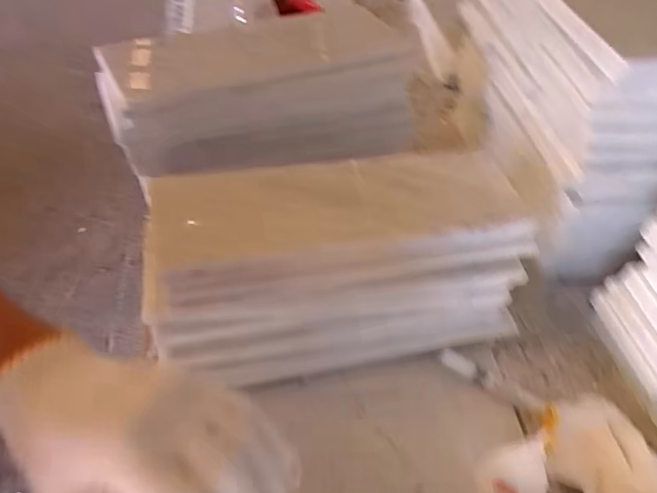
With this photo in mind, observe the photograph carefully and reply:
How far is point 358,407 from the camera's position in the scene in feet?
1.60

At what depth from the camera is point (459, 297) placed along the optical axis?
1.594 feet

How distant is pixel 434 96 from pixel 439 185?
44.7 cm

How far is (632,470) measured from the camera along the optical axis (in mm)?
440

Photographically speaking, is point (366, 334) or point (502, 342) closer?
point (366, 334)

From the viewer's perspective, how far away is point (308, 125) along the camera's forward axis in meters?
0.58

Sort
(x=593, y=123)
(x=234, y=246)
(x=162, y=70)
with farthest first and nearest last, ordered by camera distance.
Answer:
(x=162, y=70) > (x=593, y=123) > (x=234, y=246)

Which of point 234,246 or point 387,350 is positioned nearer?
point 234,246

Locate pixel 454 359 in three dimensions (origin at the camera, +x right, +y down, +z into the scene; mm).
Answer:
(114, 102, 509)

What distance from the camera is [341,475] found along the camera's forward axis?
44.9 cm

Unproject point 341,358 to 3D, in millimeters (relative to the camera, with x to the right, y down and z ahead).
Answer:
(11, 99, 498)

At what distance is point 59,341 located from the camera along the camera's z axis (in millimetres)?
289

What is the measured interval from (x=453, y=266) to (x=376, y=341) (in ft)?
0.32

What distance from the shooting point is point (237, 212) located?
0.44 m

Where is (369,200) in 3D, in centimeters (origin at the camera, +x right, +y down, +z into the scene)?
(3.4, -3.8, 46.7)

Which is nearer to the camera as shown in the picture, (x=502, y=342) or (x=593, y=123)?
(x=593, y=123)

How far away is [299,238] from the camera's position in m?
0.43

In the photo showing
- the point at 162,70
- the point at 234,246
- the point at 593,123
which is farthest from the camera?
the point at 162,70

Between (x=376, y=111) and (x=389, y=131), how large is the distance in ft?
0.10

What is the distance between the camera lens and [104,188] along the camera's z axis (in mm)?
1814

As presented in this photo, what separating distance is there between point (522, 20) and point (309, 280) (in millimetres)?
374

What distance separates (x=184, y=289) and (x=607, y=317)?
0.39 metres

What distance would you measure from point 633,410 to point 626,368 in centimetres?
3.8
